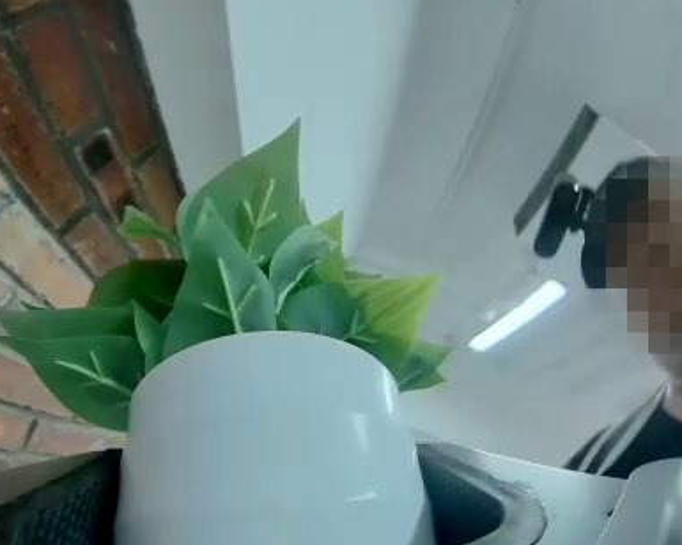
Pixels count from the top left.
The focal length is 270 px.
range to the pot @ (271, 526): 1.6in
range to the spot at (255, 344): 2.8in
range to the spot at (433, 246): 96.6in
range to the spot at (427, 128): 68.4in
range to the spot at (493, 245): 88.0in
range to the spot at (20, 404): 5.2in
